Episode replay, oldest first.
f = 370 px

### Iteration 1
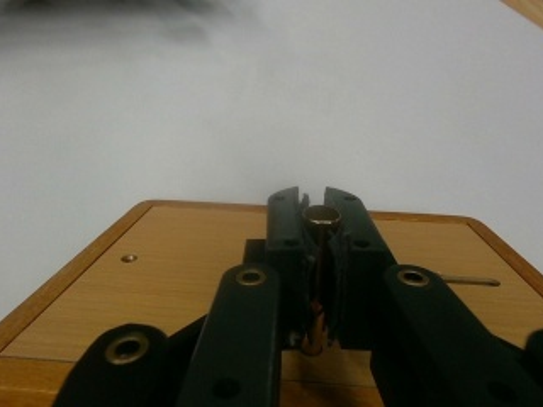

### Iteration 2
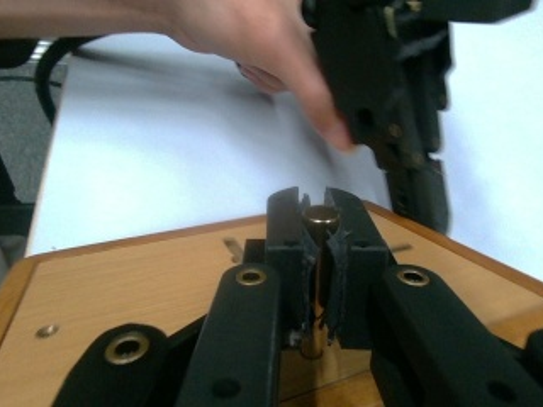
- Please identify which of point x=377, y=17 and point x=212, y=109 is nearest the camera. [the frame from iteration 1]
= point x=212, y=109

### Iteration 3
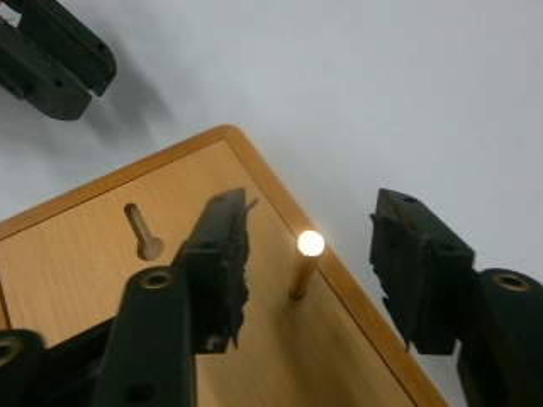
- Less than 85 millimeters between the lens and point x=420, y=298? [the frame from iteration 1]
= Yes.
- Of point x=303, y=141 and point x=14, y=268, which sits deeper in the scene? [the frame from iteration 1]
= point x=303, y=141
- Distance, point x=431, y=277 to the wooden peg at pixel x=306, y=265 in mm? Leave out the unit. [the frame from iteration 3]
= 39
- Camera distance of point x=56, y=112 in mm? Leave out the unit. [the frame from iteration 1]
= 246
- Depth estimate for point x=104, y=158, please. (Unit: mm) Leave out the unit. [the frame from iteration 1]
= 230
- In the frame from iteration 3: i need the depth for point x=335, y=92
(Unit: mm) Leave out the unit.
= 216
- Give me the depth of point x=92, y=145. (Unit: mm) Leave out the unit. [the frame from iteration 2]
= 221
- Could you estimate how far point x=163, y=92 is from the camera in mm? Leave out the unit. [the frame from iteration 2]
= 249
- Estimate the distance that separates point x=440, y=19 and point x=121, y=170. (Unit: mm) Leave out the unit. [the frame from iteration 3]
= 238
